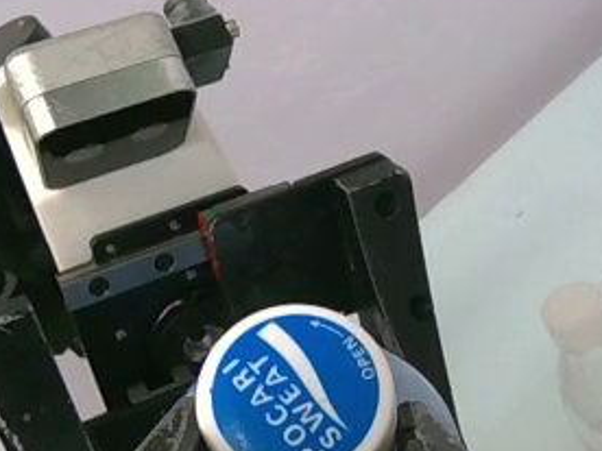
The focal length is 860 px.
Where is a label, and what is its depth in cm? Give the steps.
Pixel: (295, 391)
Edges: (212, 394), (378, 394)
Size in pixels = 378 - 212 = 166 px
Actual size: about 2.4 cm
Distance from the camera = focal length * actual size / size in pixels = 860 * 2.4 / 166 = 12.4 cm
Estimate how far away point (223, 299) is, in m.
0.270
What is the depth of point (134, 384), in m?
0.265
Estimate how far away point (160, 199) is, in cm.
24.6
